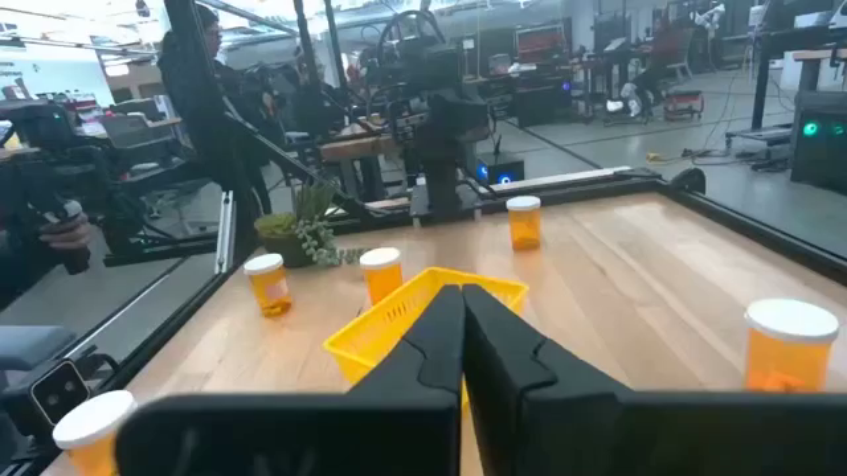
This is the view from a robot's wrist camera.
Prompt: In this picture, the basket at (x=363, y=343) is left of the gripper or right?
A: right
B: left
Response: B: left

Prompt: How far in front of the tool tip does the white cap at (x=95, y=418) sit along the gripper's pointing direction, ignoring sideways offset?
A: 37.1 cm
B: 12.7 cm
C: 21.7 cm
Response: B: 12.7 cm

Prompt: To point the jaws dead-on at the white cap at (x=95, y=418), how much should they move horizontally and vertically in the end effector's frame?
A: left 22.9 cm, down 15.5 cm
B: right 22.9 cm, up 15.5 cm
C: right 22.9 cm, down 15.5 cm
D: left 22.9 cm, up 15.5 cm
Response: A: left 22.9 cm, down 15.5 cm

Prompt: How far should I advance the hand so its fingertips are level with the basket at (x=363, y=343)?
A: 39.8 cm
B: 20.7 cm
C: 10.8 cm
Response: B: 20.7 cm

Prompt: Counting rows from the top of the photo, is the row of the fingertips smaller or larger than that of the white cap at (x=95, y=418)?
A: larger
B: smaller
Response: B: smaller

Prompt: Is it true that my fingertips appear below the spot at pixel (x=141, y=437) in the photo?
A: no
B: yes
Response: A: no

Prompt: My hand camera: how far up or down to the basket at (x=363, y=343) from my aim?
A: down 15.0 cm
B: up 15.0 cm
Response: A: down 15.0 cm

